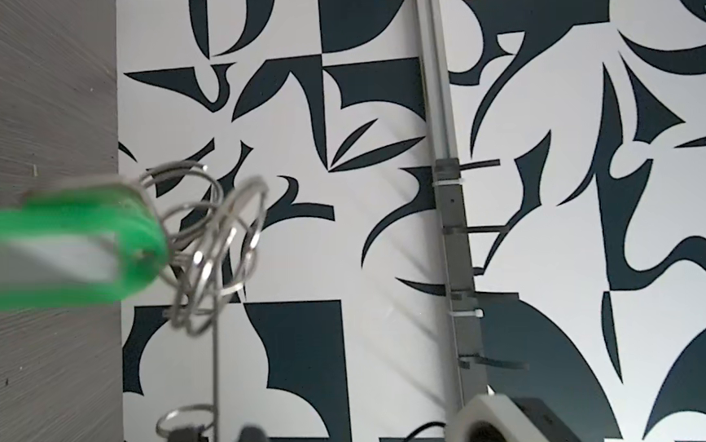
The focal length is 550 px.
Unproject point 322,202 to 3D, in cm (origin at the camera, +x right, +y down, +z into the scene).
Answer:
(-4.7, -2.7, 78.7)

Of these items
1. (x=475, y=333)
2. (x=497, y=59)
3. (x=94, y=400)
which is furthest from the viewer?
(x=497, y=59)

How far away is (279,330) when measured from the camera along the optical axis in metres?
0.78

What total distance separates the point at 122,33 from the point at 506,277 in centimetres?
63.7

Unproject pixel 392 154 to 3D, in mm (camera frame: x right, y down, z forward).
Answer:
(48, -90, 798)

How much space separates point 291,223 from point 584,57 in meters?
0.45

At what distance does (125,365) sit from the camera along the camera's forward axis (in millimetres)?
758

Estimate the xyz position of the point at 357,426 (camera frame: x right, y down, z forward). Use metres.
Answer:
(-0.004, 0.247, 0.779)

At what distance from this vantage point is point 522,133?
2.667 ft

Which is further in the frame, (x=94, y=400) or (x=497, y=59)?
(x=497, y=59)

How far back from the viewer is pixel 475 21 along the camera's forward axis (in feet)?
2.67

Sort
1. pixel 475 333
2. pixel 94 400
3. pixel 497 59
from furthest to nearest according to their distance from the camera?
pixel 497 59 → pixel 475 333 → pixel 94 400

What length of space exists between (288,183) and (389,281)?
0.18m

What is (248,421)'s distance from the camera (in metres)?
0.77

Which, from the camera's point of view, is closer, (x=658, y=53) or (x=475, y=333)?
(x=475, y=333)

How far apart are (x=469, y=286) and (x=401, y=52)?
0.31 metres

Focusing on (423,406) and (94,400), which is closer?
(94,400)

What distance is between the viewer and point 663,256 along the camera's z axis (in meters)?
0.82

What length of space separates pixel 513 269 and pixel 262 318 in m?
0.33

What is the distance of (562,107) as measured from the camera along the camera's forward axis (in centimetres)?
81.9

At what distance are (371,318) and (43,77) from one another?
51.1cm

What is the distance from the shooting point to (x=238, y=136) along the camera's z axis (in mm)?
781

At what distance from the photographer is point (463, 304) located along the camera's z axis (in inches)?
30.08
